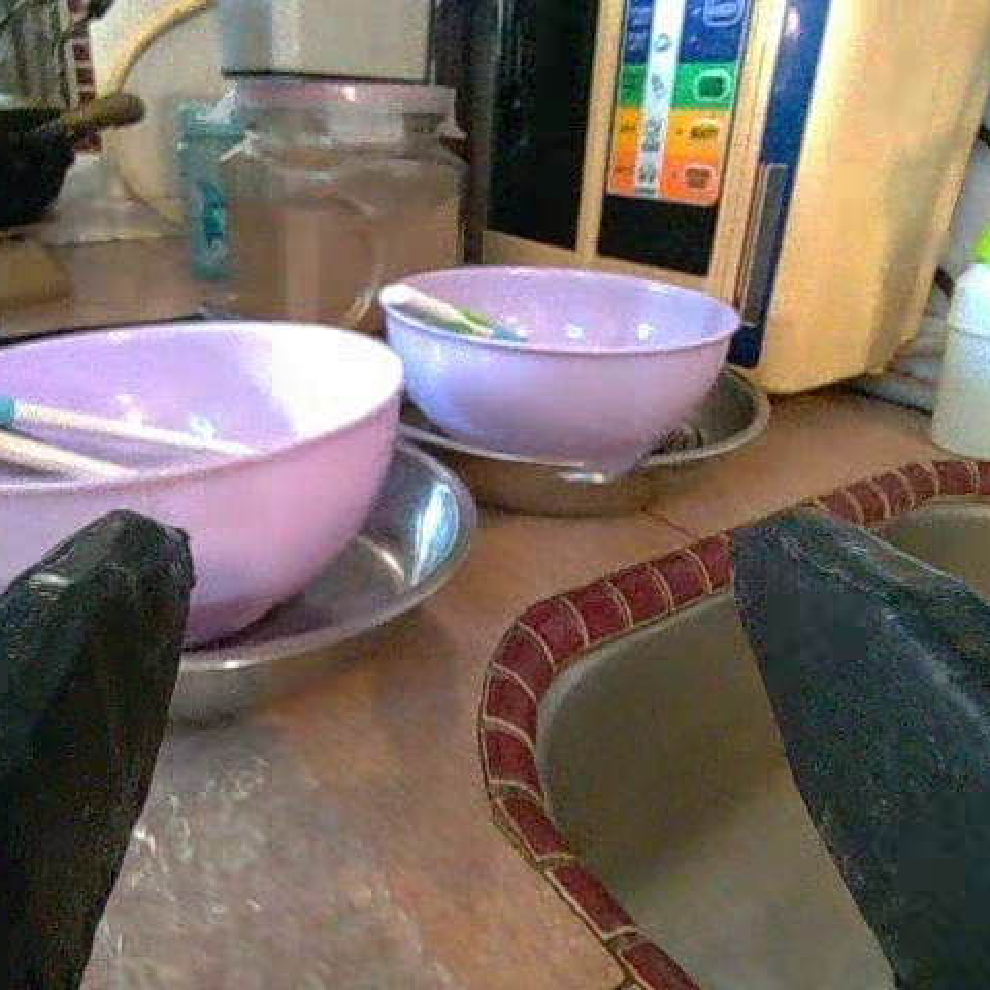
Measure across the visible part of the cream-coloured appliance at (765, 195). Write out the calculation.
Actual span ≈ 24.6 cm
Endpoints: (479, 195), (958, 195)
Apparent span = 958 - 479 = 479 px
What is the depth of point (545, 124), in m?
0.442
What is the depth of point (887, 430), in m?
0.389
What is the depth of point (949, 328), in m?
0.354
